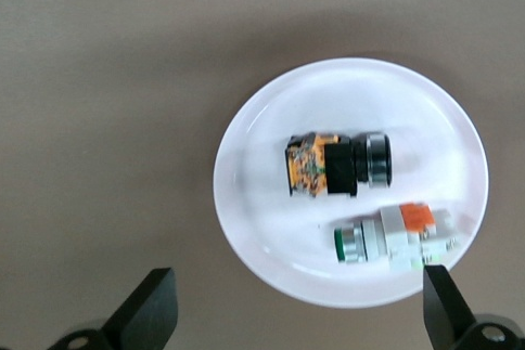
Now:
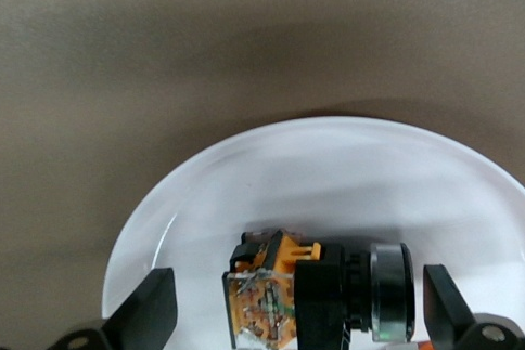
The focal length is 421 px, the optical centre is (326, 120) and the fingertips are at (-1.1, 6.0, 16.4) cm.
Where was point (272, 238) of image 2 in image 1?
[310, 136]
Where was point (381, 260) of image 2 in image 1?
[372, 143]
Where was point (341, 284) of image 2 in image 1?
[350, 154]
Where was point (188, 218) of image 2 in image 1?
[259, 128]
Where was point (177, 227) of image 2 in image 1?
[253, 134]
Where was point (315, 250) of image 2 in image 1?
[334, 138]
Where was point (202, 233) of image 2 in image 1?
[268, 137]
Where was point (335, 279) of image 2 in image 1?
[347, 151]
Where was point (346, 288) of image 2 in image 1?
[353, 157]
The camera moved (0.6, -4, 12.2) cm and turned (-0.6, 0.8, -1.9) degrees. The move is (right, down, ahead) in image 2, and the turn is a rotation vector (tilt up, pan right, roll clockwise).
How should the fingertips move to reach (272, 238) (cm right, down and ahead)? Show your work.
Same point in image 1: (310, 136)
Lens distortion: small
With the camera's turn undone = (310, 136) rotated by (0.6, -0.8, 1.9) degrees = (304, 131)
Disparity in y = 131 − 238 = -107 px
Pixels from centre = 131 − 120 = 11 px
Depth = (focal length × move down − pixels from centre × move ahead) ÷ disparity = (421 × (-4) − 11 × 12.2) ÷ (-107) = (-1684 − 134.2) ÷ (-107) = -1818.2 ÷ (-107) = 17.0 cm
Right of the camera = (x − centre x) × depth ÷ focal length = (272 − 326) × 17.0 ÷ 421 = -2.2 cm
Down from the camera = (y − centre y) × depth ÷ focal length = (238 − 120) × 17.0 ÷ 421 = 4.8 cm
Offset = (right, down, depth) − fingertips = (-2.2, 4.8, 17.0) − (-1.1, 6.0, 16.4) = (-1.1, -1.2, 0.6) cm
Is that point where the fingertips would close? maybe
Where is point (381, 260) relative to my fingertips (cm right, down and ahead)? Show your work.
Same point in image 1: (372, 143)
Lens distortion: small
With the camera's turn undone = (372, 143) rotated by (0.6, -0.8, 1.9) degrees = (365, 140)
Disparity in y = 140 − 260 = -120 px
Pixels from centre = 140 − 120 = 20 px
Depth = (focal length × move down − pixels from centre × move ahead) ÷ disparity = (421 × (-4) − 20 × 12.2) ÷ (-120) = (-1684 − 244) ÷ (-120) = -1928 ÷ (-120) = 16.1 cm
Right of the camera = (x − centre x) × depth ÷ focal length = (381 − 326) × 16.1 ÷ 421 = 2.1 cm
Down from the camera = (y − centre y) × depth ÷ focal length = (260 − 120) × 16.1 ÷ 421 = 5.4 cm
Offset = (right, down, depth) − fingertips = (2.1, 5.4, 16.1) − (-1.1, 6.0, 16.4) = (3.2, -0.6, -0.3) cm
Is that point where the fingertips would close? maybe
